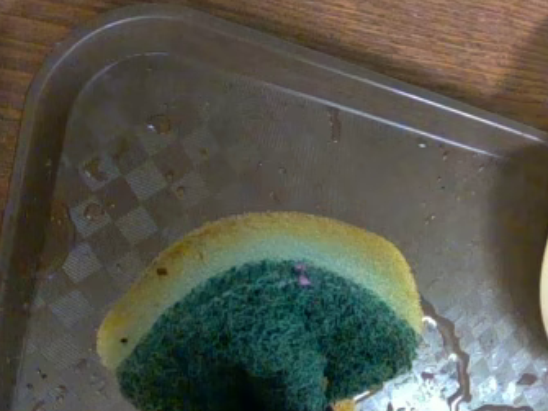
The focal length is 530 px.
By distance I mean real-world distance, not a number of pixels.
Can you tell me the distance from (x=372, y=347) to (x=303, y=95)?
152 mm

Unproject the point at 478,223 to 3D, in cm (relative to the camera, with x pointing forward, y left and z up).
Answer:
(26.2, -10.2, -0.9)

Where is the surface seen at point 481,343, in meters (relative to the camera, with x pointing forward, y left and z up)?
(0.273, -0.110, -0.073)

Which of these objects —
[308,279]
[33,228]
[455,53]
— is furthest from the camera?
[455,53]

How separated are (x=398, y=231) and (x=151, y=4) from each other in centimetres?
14.3

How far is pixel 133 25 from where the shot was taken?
0.196m

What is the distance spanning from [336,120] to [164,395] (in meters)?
0.164

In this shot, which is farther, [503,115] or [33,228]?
[503,115]

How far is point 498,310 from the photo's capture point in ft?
0.899

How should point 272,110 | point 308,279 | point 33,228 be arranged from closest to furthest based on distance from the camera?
point 308,279 < point 33,228 < point 272,110

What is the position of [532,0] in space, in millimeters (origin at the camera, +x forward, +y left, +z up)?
(258, -126, 99)

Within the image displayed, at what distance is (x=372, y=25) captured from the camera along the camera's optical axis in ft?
0.761

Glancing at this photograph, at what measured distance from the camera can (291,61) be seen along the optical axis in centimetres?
21.7

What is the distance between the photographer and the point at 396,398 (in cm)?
26.0

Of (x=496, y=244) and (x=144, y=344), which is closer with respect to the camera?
(x=144, y=344)

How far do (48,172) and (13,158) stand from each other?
0.040 ft

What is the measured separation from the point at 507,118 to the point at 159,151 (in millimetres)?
165

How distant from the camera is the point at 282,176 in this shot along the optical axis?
8.90 inches

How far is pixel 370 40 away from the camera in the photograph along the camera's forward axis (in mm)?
232

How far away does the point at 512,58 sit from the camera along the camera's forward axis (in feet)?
0.846

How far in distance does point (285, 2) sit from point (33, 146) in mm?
112

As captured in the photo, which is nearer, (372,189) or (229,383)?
(229,383)

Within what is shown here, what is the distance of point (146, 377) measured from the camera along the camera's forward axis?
88 millimetres
